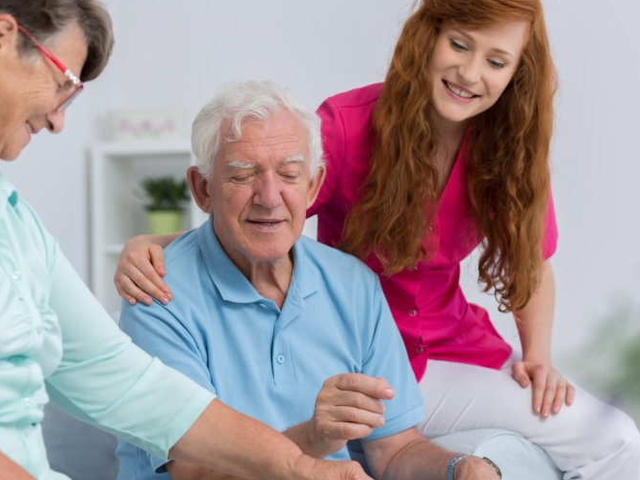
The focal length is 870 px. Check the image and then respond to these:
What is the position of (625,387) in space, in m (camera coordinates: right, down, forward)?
(1.33, 0.64, 3.82)

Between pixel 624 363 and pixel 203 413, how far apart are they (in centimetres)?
298

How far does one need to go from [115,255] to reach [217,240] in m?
2.40

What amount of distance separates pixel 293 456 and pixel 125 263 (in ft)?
1.75

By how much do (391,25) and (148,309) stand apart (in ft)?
8.32

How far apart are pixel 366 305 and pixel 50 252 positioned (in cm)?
75

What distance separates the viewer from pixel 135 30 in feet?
13.2

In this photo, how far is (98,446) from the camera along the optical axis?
71.1 inches

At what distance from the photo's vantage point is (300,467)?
1.25 m

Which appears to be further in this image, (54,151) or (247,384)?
(54,151)

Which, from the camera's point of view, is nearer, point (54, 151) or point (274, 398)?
point (274, 398)

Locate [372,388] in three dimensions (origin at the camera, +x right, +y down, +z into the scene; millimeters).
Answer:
(79, 221, 1297)

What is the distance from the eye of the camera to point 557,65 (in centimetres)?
374

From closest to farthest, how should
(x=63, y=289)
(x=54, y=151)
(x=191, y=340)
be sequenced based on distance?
(x=63, y=289) < (x=191, y=340) < (x=54, y=151)

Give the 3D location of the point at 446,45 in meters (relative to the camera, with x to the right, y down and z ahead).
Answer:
(0.27, -0.41, 1.84)

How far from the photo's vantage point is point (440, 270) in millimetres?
2048

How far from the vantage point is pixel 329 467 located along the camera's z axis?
1.27 meters

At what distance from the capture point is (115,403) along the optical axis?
1.22m

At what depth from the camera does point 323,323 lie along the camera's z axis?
66.1 inches

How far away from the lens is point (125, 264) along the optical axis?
1586 millimetres

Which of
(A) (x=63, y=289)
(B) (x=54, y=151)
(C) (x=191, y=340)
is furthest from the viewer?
(B) (x=54, y=151)

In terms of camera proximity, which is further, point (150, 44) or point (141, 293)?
point (150, 44)

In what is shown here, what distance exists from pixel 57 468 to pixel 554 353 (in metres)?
2.55
